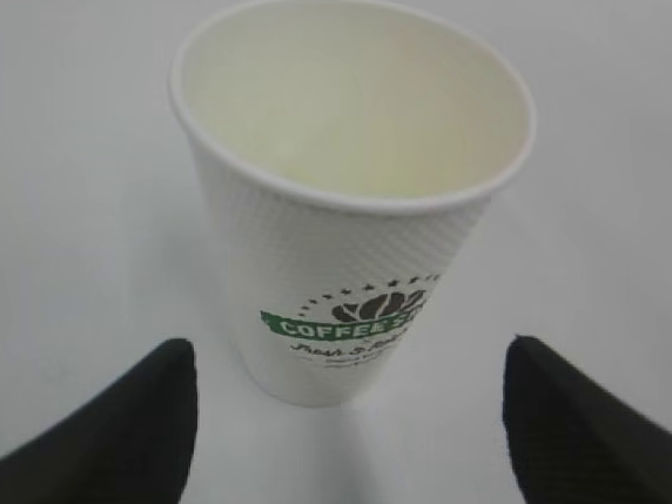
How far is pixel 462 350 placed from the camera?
9.26 inches

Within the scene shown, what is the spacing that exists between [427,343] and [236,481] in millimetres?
89

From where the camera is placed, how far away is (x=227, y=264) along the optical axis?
0.163 meters

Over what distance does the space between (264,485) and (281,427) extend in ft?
0.067

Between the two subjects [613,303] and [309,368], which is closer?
[309,368]

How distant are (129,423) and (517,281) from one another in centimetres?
20.9

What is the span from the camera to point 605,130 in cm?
35.0

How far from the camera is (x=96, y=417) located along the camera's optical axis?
8.7 cm

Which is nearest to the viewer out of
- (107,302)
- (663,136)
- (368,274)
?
(368,274)

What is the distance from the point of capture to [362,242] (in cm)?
12.3

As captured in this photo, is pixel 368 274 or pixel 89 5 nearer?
pixel 368 274

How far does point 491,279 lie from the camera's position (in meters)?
0.262

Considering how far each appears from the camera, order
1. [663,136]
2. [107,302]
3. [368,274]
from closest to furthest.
[368,274] < [107,302] < [663,136]

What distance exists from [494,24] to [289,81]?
0.999ft

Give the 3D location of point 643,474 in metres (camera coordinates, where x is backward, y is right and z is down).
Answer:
(-0.073, 0.038, 0.027)

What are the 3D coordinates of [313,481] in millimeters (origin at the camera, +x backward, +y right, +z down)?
(-195, -8, 75)

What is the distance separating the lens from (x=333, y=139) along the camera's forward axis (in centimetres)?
19.7

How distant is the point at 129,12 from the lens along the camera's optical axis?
1.219 ft

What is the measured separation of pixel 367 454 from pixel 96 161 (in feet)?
0.610

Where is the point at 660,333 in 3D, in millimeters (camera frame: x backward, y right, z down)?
(-253, 141, 35)

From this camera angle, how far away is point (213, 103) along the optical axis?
154 millimetres

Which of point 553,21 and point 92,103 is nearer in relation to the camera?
point 92,103

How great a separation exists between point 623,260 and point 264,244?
8.33 inches
